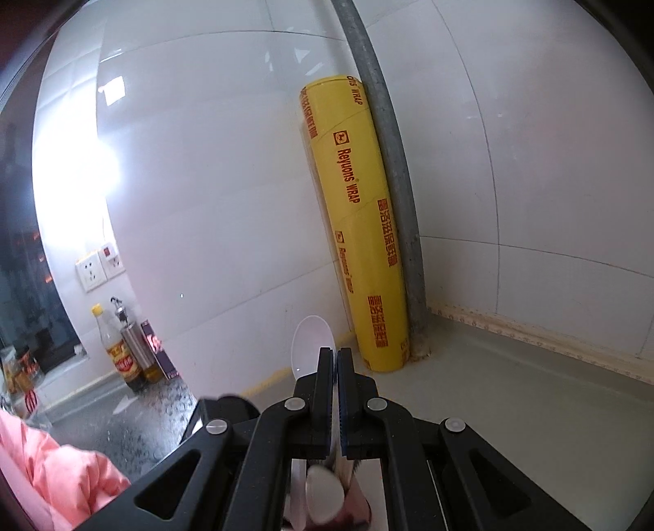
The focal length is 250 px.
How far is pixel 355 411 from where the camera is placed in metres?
0.07

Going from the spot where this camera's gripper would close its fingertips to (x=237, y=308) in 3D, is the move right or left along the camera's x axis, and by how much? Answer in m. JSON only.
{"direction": "left", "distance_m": 0.132}

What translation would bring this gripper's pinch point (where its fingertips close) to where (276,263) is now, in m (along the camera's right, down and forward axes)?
(-0.079, -0.069, 0.230)

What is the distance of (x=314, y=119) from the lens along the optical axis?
0.892 ft

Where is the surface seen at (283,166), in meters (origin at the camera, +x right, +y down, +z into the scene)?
(-0.067, -0.174, 0.332)

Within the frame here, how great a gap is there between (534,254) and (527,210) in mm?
66

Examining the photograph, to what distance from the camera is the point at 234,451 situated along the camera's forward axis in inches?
2.40

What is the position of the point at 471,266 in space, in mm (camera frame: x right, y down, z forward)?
(240, -32, 380)

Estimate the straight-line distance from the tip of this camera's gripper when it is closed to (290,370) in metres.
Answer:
0.30

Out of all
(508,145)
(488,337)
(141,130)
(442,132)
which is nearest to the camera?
(141,130)

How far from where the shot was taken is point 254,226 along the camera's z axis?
0.33 m

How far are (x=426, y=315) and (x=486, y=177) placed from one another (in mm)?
242

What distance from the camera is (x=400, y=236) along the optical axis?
1.121ft

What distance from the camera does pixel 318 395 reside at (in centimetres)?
8.6

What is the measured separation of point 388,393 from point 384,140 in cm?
37.3

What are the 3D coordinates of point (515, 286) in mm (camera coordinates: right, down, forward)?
(292, 0, 319)

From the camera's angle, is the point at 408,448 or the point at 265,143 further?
the point at 265,143

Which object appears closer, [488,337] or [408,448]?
[408,448]

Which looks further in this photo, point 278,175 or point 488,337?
point 488,337

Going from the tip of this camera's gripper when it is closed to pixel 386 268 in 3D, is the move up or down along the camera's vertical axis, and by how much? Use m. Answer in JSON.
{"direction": "up", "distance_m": 0.060}

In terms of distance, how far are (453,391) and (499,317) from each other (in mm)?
151

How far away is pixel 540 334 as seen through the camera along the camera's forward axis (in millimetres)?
295

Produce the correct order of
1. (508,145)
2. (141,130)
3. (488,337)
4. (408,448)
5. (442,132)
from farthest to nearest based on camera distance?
(488,337)
(442,132)
(508,145)
(141,130)
(408,448)

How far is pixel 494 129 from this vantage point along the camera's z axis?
0.24m

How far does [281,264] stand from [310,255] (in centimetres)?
5.0

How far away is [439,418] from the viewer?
296 millimetres

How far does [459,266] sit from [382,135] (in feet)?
0.84
